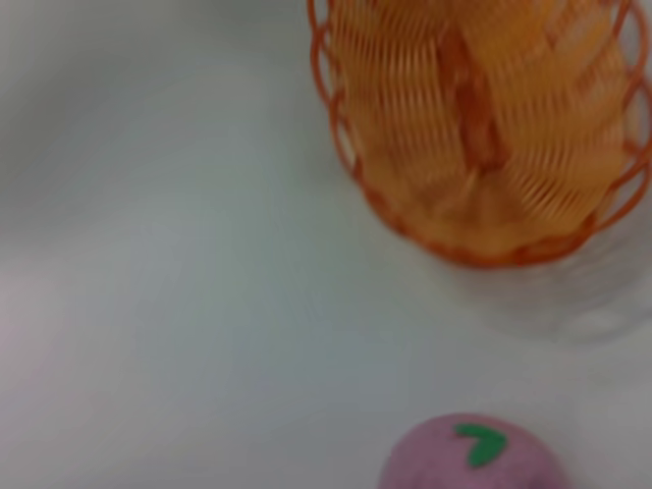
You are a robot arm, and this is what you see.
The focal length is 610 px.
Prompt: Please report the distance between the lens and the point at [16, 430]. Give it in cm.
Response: roughly 27 centimetres

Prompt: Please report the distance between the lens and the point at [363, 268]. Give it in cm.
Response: roughly 26 centimetres

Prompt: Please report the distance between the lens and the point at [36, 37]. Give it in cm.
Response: roughly 34 centimetres

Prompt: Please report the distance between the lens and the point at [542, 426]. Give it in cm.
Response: roughly 23 centimetres

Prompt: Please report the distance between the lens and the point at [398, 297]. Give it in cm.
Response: roughly 25 centimetres

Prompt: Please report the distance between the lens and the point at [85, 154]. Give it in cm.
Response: roughly 31 centimetres

